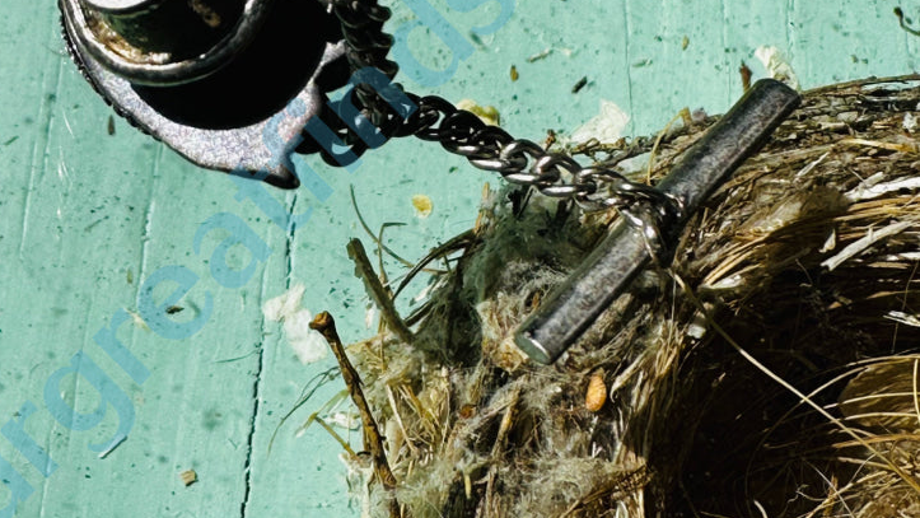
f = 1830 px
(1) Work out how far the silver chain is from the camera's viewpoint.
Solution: 8.9 cm.
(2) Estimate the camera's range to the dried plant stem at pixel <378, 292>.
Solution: 10.7 cm.
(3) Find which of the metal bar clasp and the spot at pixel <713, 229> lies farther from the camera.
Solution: The spot at pixel <713, 229>.
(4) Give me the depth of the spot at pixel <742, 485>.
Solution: 12.2 cm.
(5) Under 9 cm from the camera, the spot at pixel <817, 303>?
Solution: No.
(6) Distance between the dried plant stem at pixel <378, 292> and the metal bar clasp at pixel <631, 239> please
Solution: 2.2 cm.
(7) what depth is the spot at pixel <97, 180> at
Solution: 11.7 cm.
